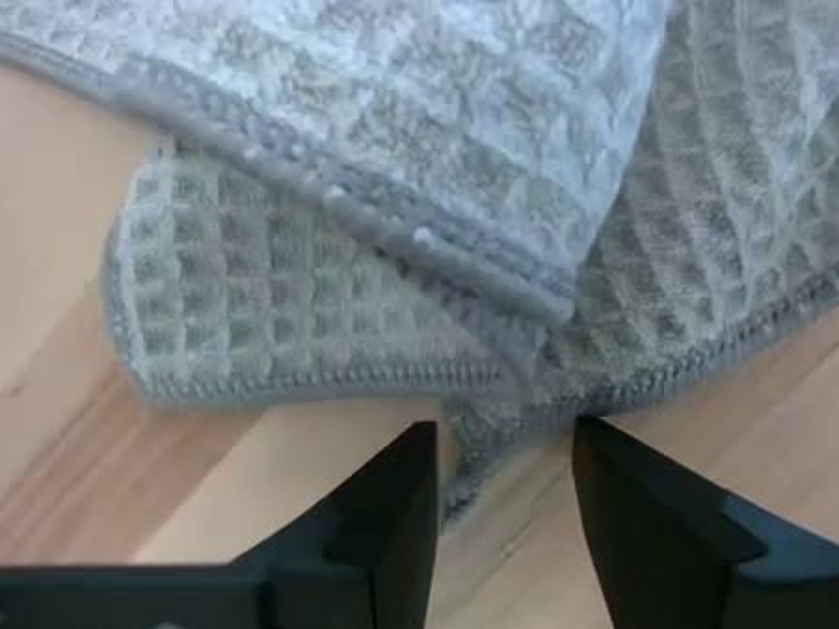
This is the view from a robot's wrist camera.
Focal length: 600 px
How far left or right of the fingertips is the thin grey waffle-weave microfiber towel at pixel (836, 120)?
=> Right: 5.2 cm.
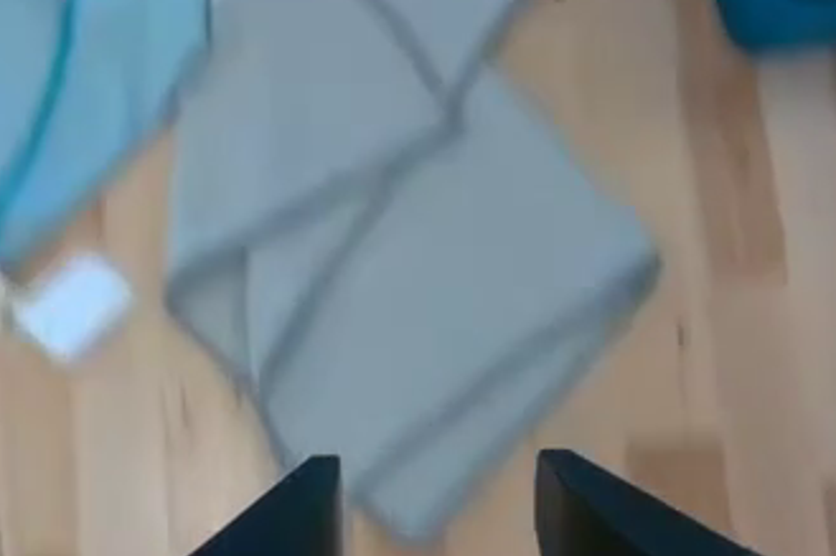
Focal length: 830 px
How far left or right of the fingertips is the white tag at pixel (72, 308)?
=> Left: 15.2 cm.
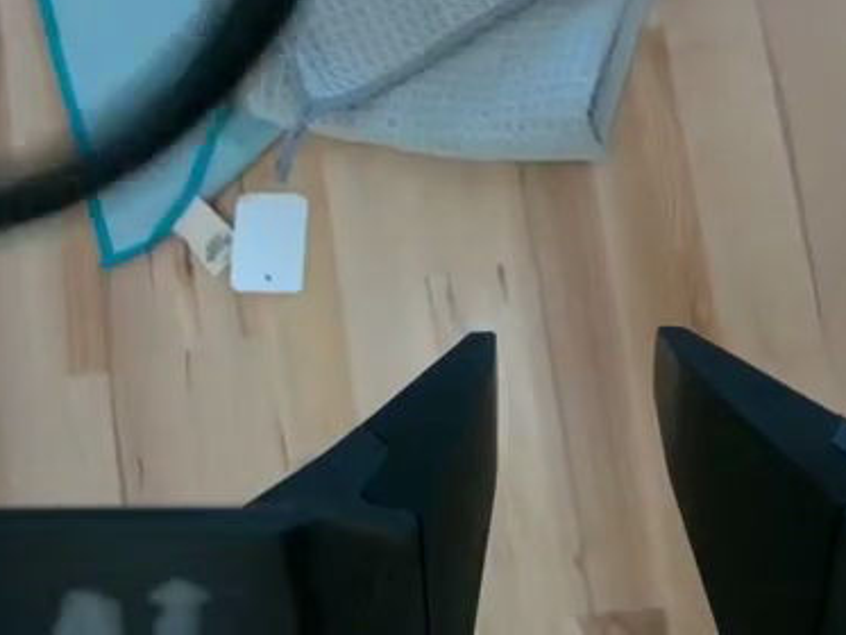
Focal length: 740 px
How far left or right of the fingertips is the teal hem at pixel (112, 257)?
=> Left: 21.5 cm.
